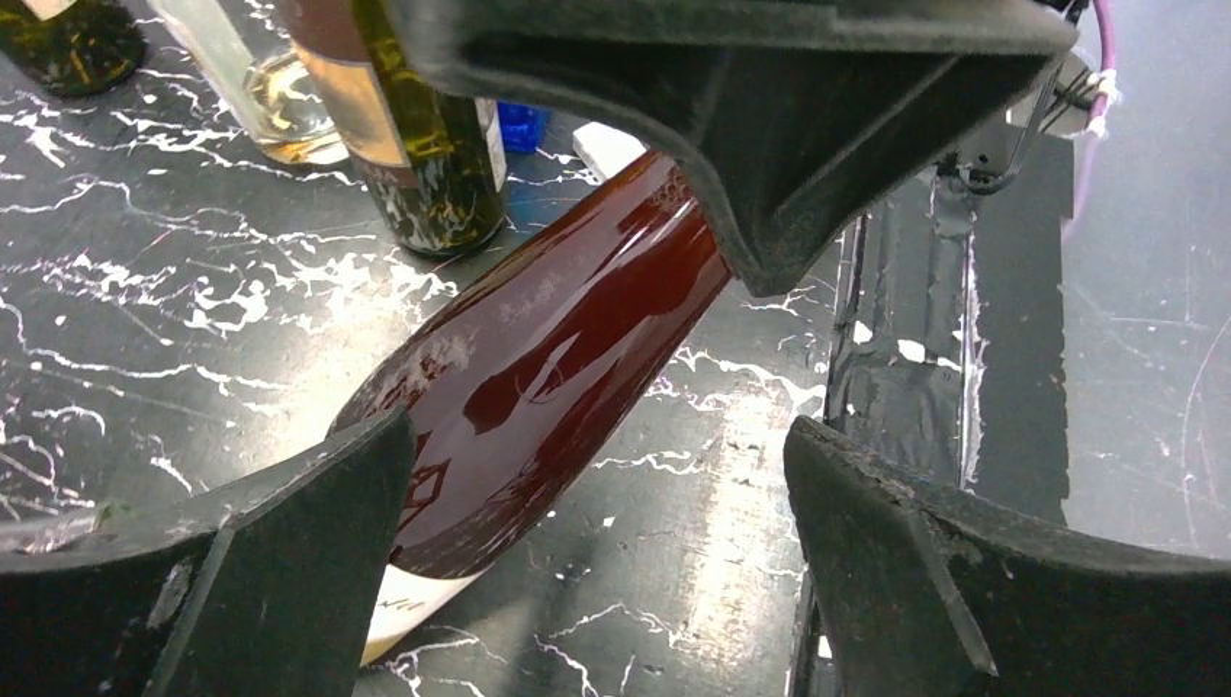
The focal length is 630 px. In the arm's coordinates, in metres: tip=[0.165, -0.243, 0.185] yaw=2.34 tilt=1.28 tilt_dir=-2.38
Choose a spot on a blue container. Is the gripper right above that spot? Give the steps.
Blue container: at (527, 131)
Where the gripper would land: (591, 457)
Gap right in the image ≈ -0.038 m
Gap up in the image ≈ 0.231 m
Image right, in the arm's axes = (cos(yaw), sin(yaw)) = (cos(2.34), sin(2.34)) = (-0.696, 0.718)
Image up, in the arm's axes = (-sin(yaw), cos(yaw)) = (-0.718, -0.696)
Move = gap right · image right + gap up · image up = -0.038 · (-0.696, 0.718) + 0.231 · (-0.718, -0.696) = (-0.139, -0.188) m
Goal = tip + move = (0.165, -0.243) + (-0.139, -0.188) = (0.026, -0.431) m
Length of the move = √((-0.139)² + (-0.188)²) = 0.234 m
Lined up (within 0.02 m)? 0.234 ≥ 0.02, so no
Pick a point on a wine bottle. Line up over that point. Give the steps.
Wine bottle: at (70, 39)
Where the gripper would land: (591, 457)
Gap right in the image ≈ -0.307 m
Gap up in the image ≈ 0.271 m
Image right, in the arm's axes = (cos(yaw), sin(yaw)) = (cos(2.34), sin(2.34)) = (-0.696, 0.718)
Image up, in the arm's axes = (-sin(yaw), cos(yaw)) = (-0.718, -0.696)
Move = gap right · image right + gap up · image up = -0.307 · (-0.696, 0.718) + 0.271 · (-0.718, -0.696) = (0.019, -0.409) m
Goal = tip + move = (0.165, -0.243) + (0.019, -0.409) = (0.184, -0.652) m
Length of the move = √(0.019² + (-0.409)²) = 0.409 m
Lined up before the move (within 0.02 m)? 0.409 ≥ 0.02, so no
